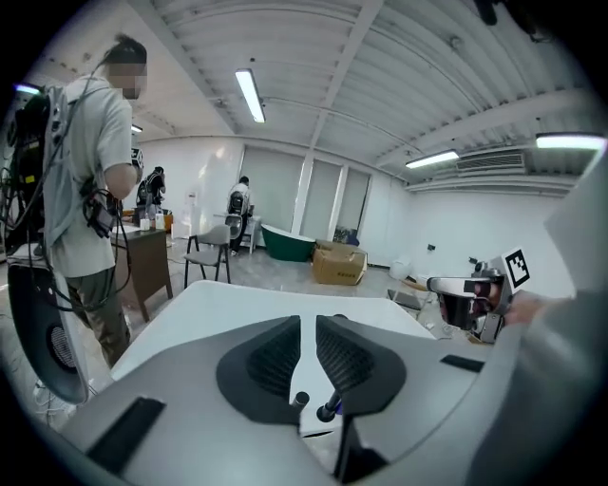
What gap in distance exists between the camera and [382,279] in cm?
320.0

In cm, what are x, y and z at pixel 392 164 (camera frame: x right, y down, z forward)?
(227.7, -212.4, 316.4)

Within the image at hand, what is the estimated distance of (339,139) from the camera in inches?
109.55

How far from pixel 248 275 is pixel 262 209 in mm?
2018

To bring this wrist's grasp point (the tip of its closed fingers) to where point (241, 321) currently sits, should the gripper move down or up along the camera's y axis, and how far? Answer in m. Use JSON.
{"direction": "down", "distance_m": 0.428}

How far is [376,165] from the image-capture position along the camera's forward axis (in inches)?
127.49

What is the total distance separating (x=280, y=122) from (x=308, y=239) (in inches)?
105.61

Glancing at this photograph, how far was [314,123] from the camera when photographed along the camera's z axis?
2383mm

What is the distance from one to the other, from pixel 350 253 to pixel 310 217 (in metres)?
1.709

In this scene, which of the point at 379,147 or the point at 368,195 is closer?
the point at 379,147

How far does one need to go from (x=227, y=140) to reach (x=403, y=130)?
3.956m

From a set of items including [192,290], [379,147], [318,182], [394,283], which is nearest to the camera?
[192,290]

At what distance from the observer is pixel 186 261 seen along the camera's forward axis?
1.426 meters

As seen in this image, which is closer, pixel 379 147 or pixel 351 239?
pixel 379 147

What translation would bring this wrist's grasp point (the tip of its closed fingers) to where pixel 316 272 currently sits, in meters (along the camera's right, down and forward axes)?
(0.190, 0.447, 2.473)

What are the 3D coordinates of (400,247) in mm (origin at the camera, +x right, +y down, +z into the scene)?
(2985, 59, 4094)

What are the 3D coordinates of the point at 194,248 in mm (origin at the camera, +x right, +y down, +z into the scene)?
(-2310, 58, 2558)

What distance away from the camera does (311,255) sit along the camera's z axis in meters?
3.437

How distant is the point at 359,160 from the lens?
325.0cm

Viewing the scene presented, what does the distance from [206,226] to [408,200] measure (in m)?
5.861

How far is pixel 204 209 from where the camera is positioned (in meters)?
3.219

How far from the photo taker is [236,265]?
243.5cm

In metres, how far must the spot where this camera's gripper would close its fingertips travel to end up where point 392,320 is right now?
1.171

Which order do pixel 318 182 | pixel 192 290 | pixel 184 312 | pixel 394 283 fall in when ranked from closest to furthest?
pixel 184 312 < pixel 192 290 < pixel 394 283 < pixel 318 182

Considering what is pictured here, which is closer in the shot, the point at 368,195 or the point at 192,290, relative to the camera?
the point at 192,290

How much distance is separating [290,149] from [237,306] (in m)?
3.746

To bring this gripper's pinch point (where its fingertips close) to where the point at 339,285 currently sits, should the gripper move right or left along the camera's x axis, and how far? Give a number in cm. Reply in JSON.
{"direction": "right", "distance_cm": 60.1}
